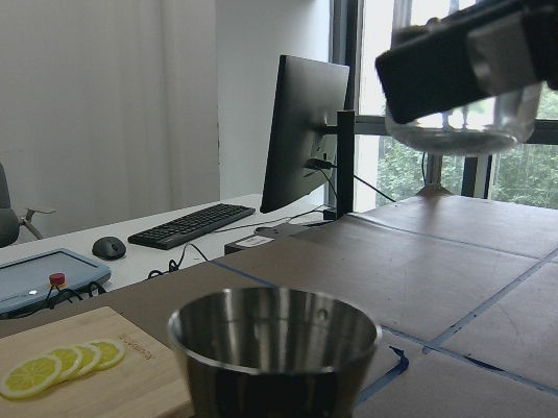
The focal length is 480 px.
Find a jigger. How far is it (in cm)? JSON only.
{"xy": [265, 376], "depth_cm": 12.3}
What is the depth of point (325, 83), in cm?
114.1
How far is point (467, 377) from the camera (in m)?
0.49
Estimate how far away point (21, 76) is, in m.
2.40
